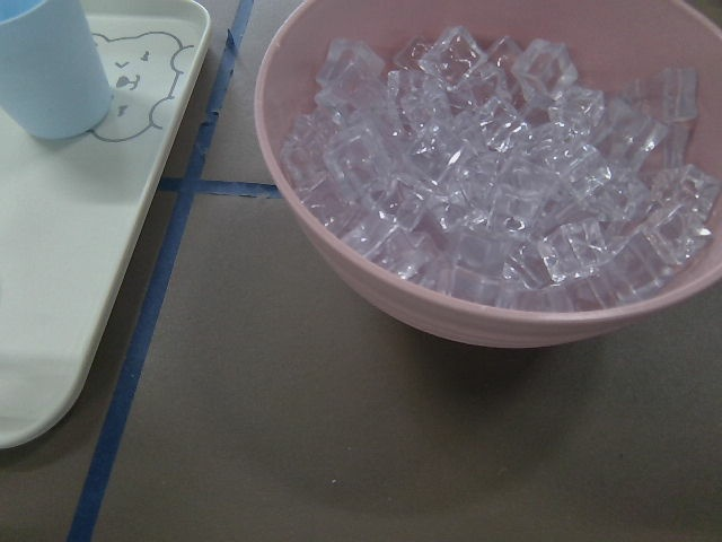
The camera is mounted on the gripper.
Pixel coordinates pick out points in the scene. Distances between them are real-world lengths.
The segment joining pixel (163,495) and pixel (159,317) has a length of 8.4 centimetres.
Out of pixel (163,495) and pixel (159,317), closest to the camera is pixel (163,495).
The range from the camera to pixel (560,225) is 22.1 centimetres.
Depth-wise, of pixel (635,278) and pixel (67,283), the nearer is pixel (635,278).
